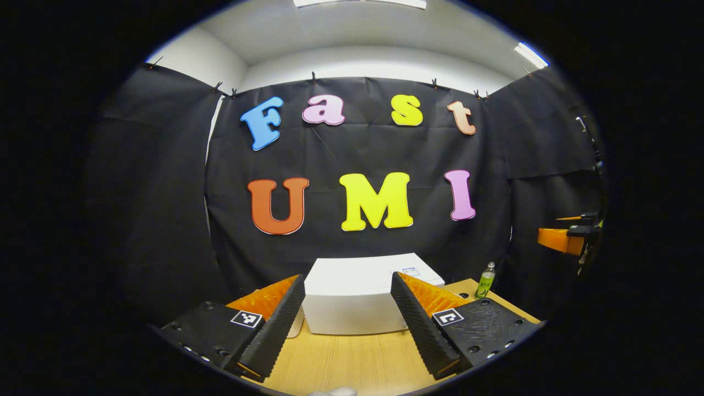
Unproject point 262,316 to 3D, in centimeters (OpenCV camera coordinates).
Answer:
(-4.7, 6.9, 6.4)

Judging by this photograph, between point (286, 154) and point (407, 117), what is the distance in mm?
678

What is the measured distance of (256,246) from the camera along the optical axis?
736mm

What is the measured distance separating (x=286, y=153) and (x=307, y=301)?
71.4 centimetres

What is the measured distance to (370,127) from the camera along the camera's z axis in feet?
2.662

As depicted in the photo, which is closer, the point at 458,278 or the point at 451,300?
the point at 451,300

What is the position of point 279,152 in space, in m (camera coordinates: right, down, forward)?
(-0.351, -0.265, 0.776)

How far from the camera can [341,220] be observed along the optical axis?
0.795 metres

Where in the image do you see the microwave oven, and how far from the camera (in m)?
(362,300), 0.383 m

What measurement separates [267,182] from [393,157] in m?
0.621

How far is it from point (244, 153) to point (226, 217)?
1.255ft

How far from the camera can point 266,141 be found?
0.769m

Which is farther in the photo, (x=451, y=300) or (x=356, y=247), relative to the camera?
(x=356, y=247)

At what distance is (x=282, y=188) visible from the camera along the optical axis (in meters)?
0.772

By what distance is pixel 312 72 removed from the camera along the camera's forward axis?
785mm

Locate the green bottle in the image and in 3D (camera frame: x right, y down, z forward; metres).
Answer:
[484,282], at (0.522, 0.363, 0.466)

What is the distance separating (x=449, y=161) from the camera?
81.0cm

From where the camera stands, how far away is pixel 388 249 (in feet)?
2.605
